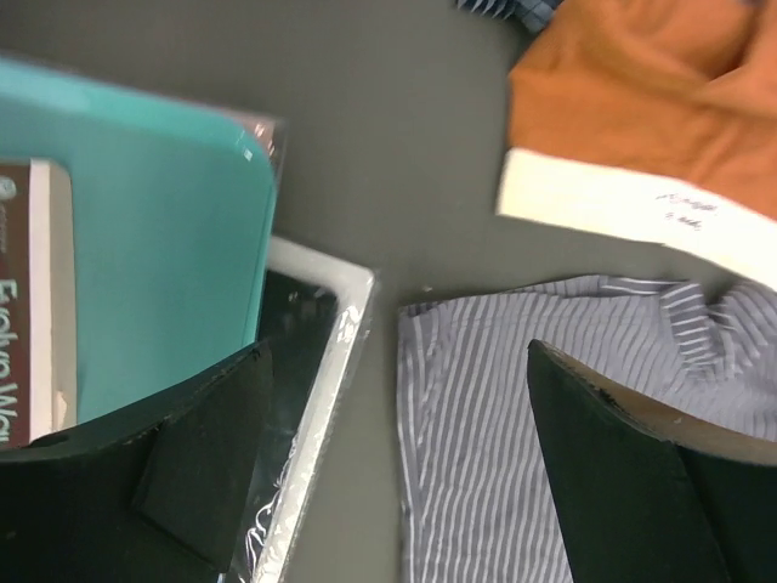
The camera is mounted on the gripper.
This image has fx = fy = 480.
[request] What forward advance puts the fingertips level with the cloth at pixel (644,118)?
A) 348 millimetres
B) 44 millimetres
C) 88 millimetres
D) 175 millimetres
[reply] D
[request] Which way should the end effector shift to line up with the grey pinstriped underwear at pixel (478,510), left or right?
A) right
B) left
[reply] A
[request] Is the cloth at pixel (644,118) to the gripper's left or to its right?
A) right
B) left
[reply] A
